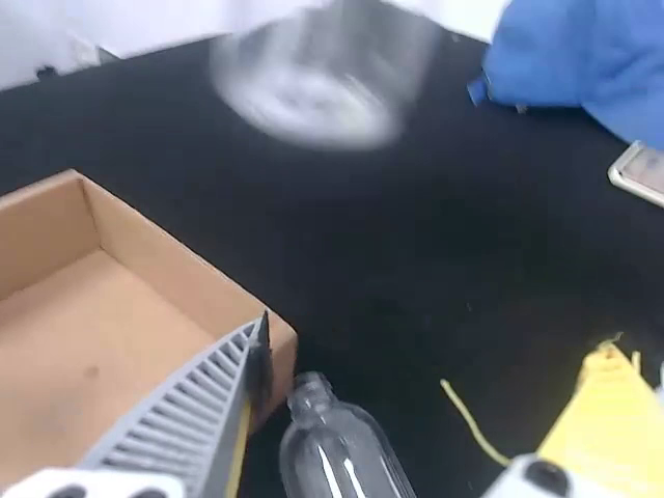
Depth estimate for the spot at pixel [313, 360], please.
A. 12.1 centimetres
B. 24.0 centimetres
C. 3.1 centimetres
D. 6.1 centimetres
B
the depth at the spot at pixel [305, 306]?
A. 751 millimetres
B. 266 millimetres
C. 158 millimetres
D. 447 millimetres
B
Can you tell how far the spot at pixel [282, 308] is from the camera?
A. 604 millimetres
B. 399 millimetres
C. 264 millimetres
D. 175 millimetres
C
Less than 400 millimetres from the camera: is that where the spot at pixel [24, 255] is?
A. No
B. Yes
B
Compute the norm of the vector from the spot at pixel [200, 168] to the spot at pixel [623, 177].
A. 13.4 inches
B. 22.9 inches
A
